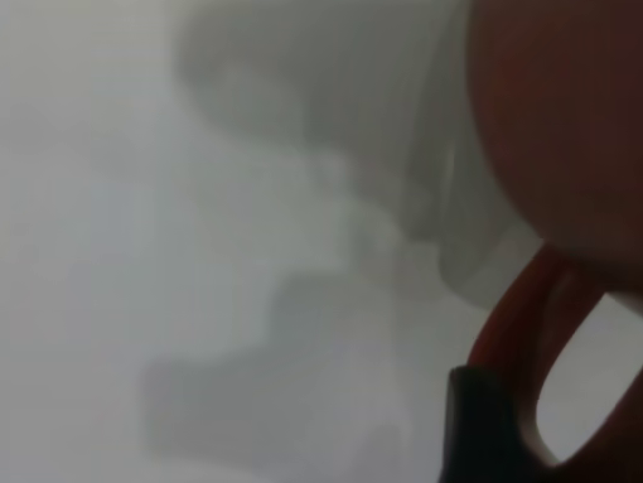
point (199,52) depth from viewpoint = 0.173m.
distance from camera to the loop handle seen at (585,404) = 0.191m.
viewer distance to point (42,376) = 0.196m.
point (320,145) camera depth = 0.177m.
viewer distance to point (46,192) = 0.184m.
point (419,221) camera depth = 0.181m.
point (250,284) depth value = 0.187m.
